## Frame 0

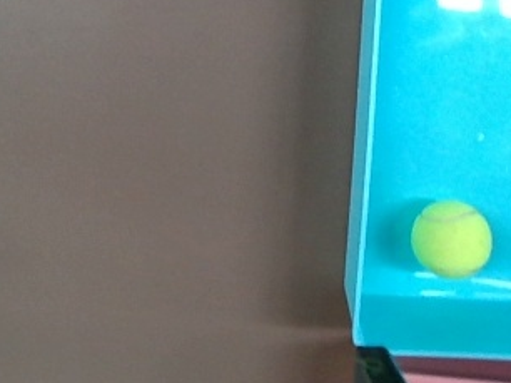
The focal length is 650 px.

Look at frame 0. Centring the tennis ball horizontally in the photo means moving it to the left.
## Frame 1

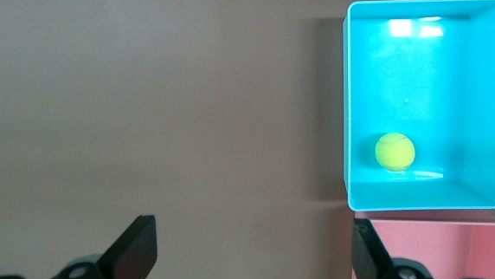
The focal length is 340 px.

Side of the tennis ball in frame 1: right.
